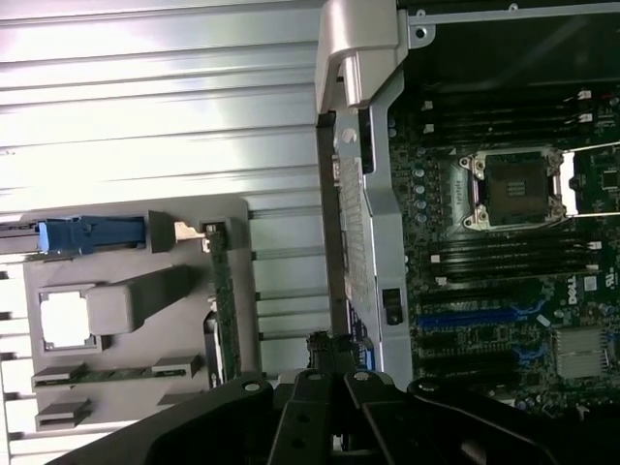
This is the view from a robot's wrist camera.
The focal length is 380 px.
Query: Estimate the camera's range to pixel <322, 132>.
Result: around 13.9 inches
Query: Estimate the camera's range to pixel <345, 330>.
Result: around 14.2 inches
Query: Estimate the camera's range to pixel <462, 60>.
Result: around 10.6 inches
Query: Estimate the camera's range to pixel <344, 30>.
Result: around 8.0 inches
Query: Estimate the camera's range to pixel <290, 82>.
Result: around 14.4 inches
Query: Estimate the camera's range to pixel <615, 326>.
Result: around 14.2 inches
